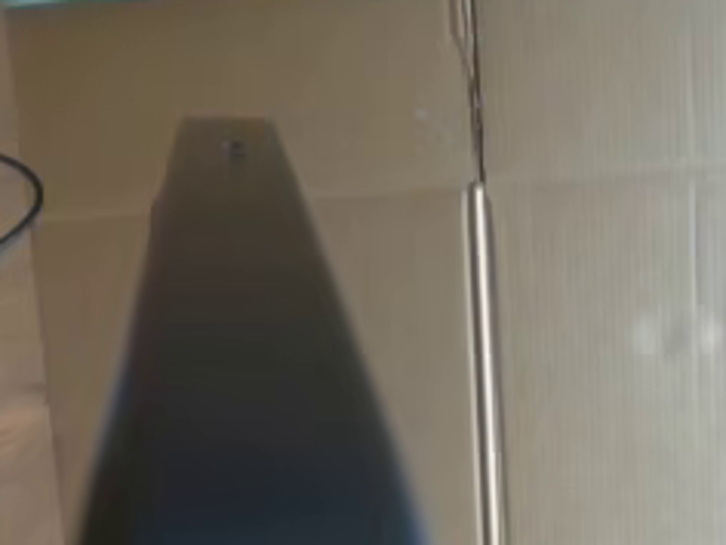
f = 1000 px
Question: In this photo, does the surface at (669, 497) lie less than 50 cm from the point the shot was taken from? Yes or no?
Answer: no

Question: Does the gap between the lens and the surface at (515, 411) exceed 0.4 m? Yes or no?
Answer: yes

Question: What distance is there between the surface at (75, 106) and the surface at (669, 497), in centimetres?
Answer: approx. 70.1 cm

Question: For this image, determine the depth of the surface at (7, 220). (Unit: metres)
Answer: approx. 0.900 m

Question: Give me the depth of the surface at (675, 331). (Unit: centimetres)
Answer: approx. 102.5 cm

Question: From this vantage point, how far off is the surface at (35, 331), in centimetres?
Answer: approx. 94.8 cm

